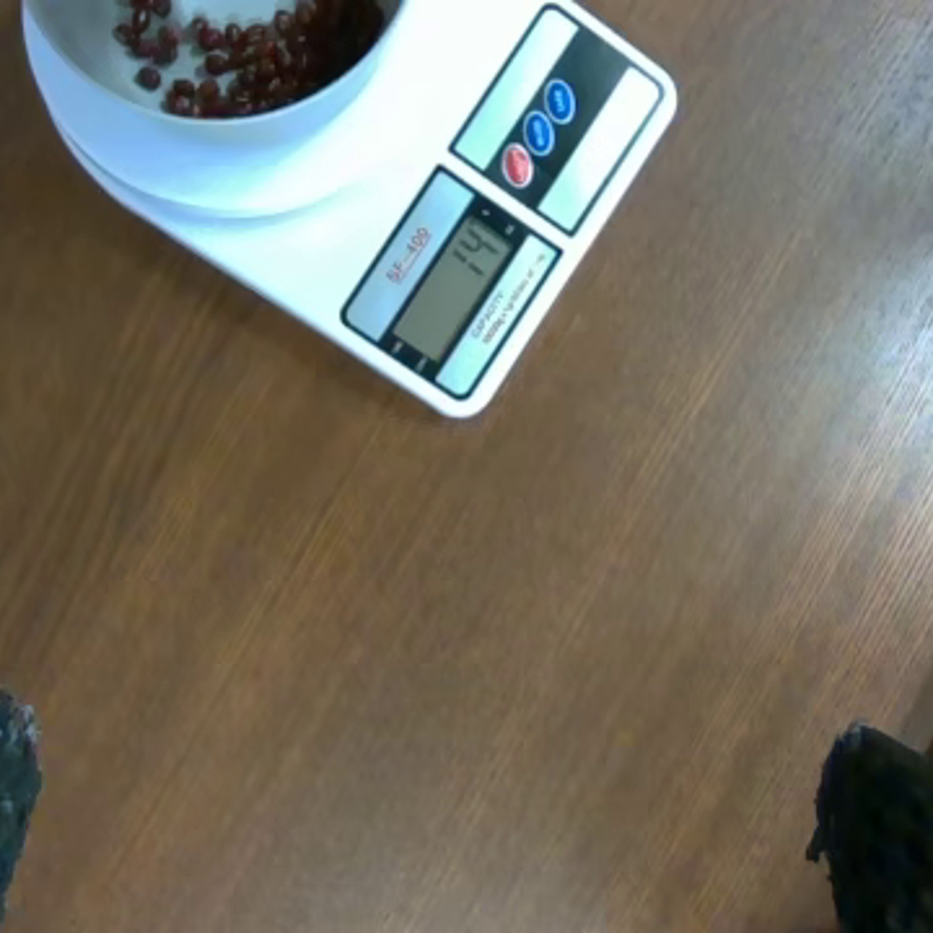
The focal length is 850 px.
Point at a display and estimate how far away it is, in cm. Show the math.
Pixel: (478, 250)
Endpoints: (414, 346), (492, 229)
Size in pixels = sqrt((492 - 414)^2 + (346 - 229)^2) = 141 px
Actual size ≈ 5.2 cm
Distance from the camera = focal length * actual size / size in pixels = 850 * 5.2 / 141 = 31.3 cm
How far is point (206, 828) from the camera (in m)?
0.315
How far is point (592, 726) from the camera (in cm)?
31.9
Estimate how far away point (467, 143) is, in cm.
30.6
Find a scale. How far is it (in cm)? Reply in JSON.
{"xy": [403, 218], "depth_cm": 30.4}
